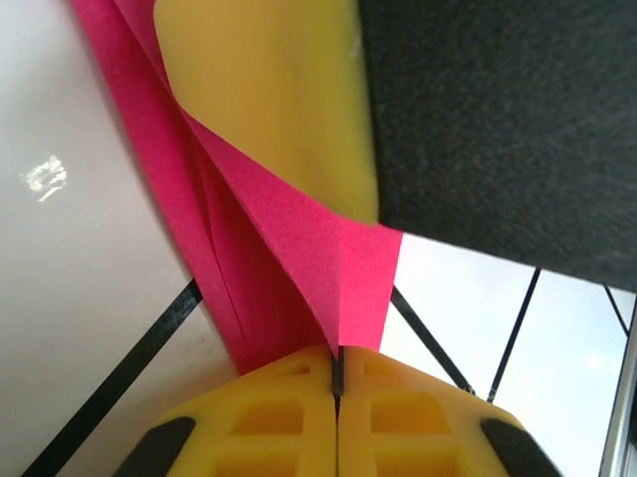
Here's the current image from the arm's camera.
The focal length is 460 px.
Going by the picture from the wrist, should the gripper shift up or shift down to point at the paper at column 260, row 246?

Up

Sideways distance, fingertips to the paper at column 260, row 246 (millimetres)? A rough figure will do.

Left 15 millimeters

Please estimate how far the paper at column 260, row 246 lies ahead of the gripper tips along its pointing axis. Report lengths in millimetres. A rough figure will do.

7 millimeters

